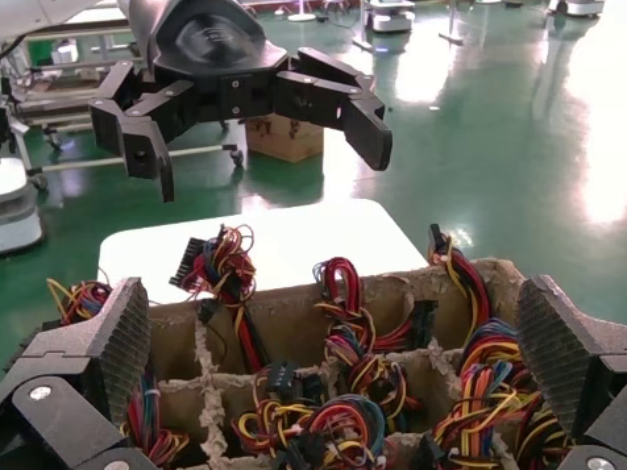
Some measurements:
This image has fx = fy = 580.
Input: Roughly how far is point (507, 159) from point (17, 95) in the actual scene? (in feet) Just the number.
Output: 8.2
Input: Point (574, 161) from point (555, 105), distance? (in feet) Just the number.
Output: 2.9
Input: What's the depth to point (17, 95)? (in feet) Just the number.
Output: 8.7
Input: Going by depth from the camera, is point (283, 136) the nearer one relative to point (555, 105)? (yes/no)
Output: yes
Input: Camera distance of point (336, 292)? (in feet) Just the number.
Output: 1.6
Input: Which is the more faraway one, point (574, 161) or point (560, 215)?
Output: point (574, 161)
